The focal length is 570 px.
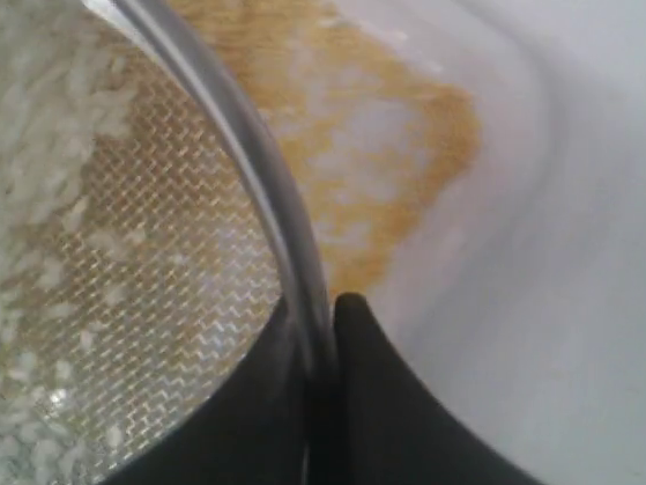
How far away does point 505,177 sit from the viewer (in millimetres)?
162

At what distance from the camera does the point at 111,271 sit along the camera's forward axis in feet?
0.47

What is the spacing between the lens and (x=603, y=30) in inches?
5.83

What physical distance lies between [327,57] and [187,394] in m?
0.10

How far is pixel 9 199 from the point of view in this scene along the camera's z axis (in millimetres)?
145

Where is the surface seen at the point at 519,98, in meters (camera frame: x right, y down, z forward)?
(0.054, -0.039, 0.154)

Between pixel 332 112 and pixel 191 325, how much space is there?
7.4 cm

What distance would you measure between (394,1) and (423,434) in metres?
0.12

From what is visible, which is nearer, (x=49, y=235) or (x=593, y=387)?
(x=49, y=235)

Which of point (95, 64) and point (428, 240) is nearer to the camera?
point (95, 64)

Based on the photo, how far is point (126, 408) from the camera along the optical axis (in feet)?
0.48

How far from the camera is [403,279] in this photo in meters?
0.18

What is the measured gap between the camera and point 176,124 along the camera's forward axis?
13.2cm

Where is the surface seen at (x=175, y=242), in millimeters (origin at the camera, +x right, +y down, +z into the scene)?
(-36, 0, 139)

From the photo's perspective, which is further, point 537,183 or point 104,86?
point 537,183

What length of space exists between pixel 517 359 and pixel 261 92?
11.3 centimetres

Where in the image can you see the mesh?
(180, 244)

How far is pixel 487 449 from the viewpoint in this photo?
2.91 inches
